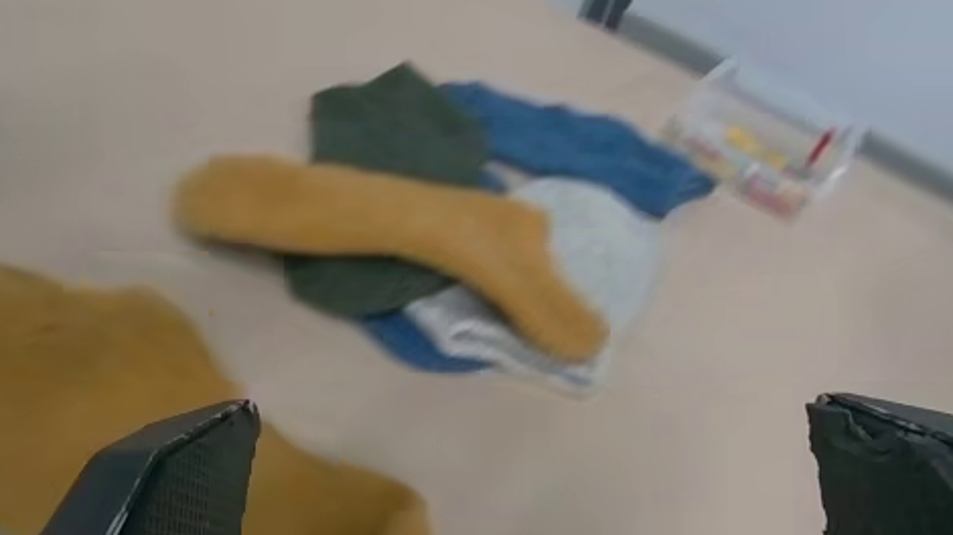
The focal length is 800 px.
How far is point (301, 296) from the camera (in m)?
0.284
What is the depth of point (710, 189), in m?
0.456
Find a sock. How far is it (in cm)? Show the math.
Location: (258, 201)
Endpoints: (203, 167), (574, 292)
Span in pixels = sqrt((574 - 203)^2 + (292 - 167)^2) = 391 px
Physical span ≈ 14.6 cm
Distance = focal length * physical span / span in pixels = 800 * 14.6 / 391 = 29.9 cm
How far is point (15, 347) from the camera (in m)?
0.224
